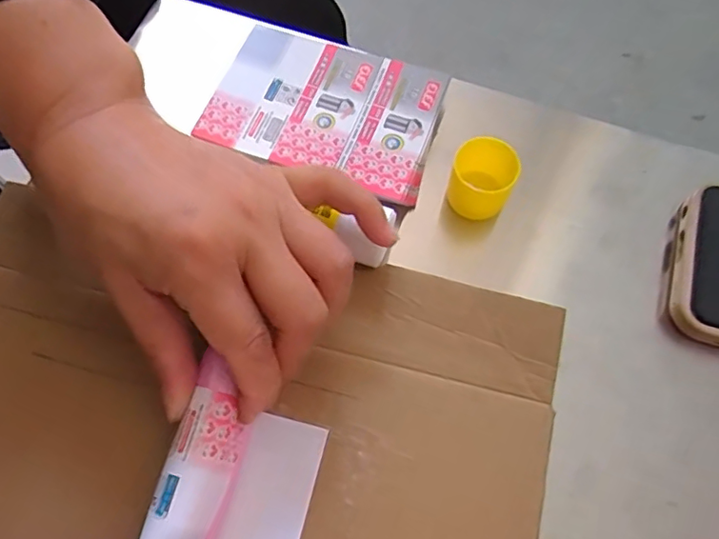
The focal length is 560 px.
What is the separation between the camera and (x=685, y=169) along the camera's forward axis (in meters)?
0.275

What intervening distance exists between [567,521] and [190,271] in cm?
17.6

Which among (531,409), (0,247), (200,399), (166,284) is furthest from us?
(0,247)

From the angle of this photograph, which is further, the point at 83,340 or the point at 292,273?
the point at 83,340

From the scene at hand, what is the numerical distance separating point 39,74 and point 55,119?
0.050ft

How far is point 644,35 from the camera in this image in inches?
44.86

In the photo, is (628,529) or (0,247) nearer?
(628,529)

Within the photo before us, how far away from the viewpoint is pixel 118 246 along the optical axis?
187mm

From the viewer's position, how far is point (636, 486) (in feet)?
0.760

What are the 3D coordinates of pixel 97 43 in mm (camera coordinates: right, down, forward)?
(-96, -83, 207)

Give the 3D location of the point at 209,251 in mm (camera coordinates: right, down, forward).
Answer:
(-50, -6, 185)

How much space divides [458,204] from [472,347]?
0.068m

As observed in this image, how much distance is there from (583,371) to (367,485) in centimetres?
10.6

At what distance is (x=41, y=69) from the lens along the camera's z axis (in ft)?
0.619

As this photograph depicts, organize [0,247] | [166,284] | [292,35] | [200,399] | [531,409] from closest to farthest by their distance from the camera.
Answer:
1. [166,284]
2. [200,399]
3. [531,409]
4. [0,247]
5. [292,35]

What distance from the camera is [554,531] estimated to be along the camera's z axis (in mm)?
224

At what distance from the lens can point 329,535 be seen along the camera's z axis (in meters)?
0.221

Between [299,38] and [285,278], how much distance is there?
0.558ft

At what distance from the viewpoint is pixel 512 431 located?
237 millimetres

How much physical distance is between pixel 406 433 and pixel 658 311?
135mm

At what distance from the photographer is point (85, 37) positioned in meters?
0.203

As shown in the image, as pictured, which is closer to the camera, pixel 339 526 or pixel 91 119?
pixel 91 119

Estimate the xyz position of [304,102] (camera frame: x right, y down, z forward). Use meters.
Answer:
(-0.028, -0.085, 0.287)
